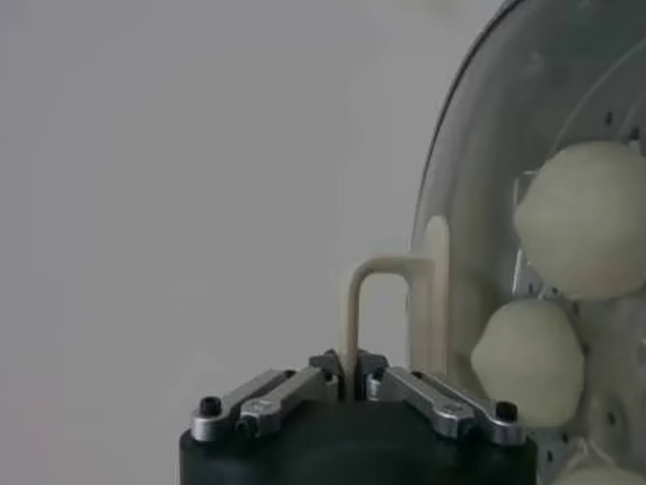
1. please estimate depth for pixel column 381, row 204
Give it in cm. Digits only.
53.6
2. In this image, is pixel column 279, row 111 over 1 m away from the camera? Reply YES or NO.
NO
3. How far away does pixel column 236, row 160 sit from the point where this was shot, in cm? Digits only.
53.9
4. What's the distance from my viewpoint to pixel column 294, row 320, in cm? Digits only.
53.6
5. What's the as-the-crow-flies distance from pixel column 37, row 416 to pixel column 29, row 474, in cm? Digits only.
7.0
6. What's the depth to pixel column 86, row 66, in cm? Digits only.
53.3
